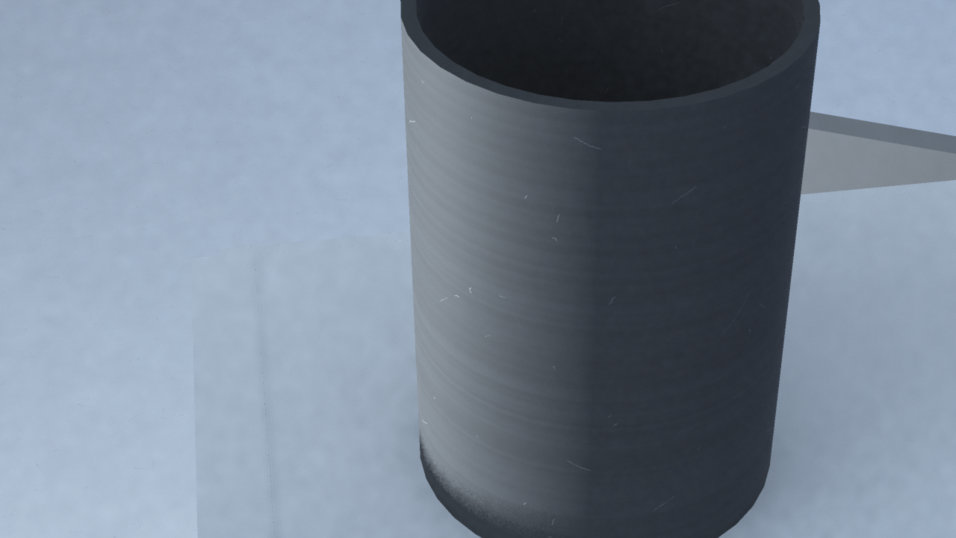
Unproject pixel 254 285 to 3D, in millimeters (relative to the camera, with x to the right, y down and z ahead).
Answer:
(-57, 4, 454)

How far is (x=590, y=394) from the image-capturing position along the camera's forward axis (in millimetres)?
345

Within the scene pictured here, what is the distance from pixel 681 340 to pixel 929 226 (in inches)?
6.19

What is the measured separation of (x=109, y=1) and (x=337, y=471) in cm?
282.0

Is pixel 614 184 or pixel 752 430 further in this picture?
pixel 752 430

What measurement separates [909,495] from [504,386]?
0.101 metres

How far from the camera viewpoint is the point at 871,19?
3.014 m

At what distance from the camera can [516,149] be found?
31.7 cm

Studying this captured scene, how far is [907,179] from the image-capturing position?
1086mm

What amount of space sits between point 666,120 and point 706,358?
5.8 cm

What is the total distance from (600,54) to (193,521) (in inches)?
68.89

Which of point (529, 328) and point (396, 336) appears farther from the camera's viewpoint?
point (396, 336)

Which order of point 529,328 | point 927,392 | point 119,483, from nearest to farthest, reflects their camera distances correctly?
point 529,328 → point 927,392 → point 119,483

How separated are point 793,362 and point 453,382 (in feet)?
0.341

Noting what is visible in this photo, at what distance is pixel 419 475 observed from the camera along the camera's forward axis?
398 mm

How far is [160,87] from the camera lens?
9.391 feet

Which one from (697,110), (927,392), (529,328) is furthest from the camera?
(927,392)

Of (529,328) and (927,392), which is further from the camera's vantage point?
(927,392)

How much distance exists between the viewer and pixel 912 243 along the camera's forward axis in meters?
0.466

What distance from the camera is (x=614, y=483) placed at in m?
0.359

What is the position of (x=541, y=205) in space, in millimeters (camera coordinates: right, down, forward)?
(11, -11, 322)

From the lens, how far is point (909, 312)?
44.3 centimetres

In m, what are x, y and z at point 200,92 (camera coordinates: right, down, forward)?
(-0.445, -0.283, 2.849)
